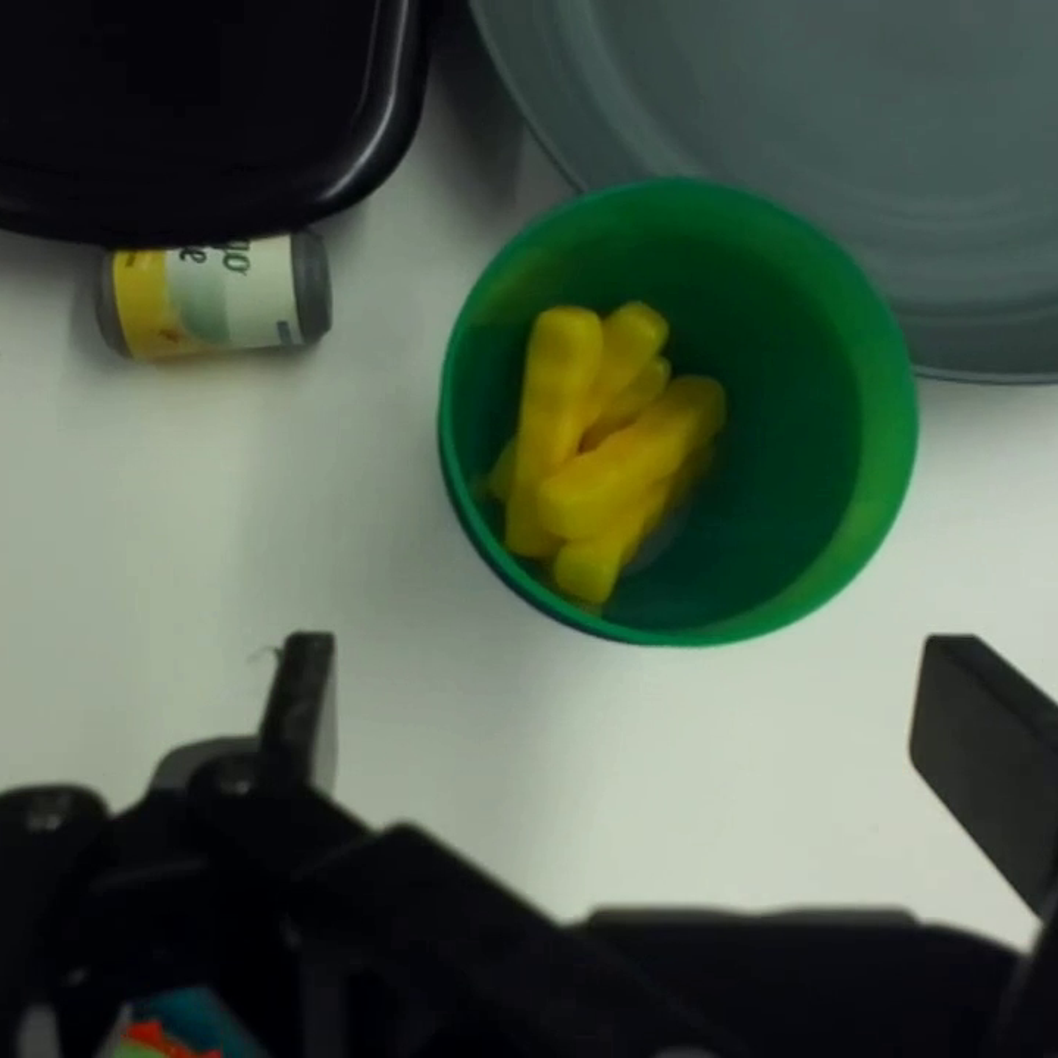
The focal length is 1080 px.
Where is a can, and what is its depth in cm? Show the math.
Location: (216, 300)
Opposite edges: (100, 311), (331, 287)
Size in pixels = sqrt((331 - 100)^2 + (311 - 287)^2) = 232 px
Actual size: about 5.4 cm
Distance from the camera = focal length * actual size / size in pixels = 1080 * 5.4 / 232 = 25.1 cm
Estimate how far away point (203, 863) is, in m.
0.11
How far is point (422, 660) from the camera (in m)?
0.27
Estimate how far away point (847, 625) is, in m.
0.27
